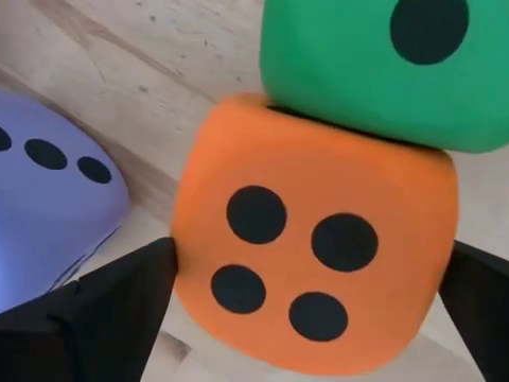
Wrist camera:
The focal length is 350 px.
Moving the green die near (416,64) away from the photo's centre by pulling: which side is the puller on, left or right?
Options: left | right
right
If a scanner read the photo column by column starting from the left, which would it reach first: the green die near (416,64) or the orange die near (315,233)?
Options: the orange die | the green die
the orange die
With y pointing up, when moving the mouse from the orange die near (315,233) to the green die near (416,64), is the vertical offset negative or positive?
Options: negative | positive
positive
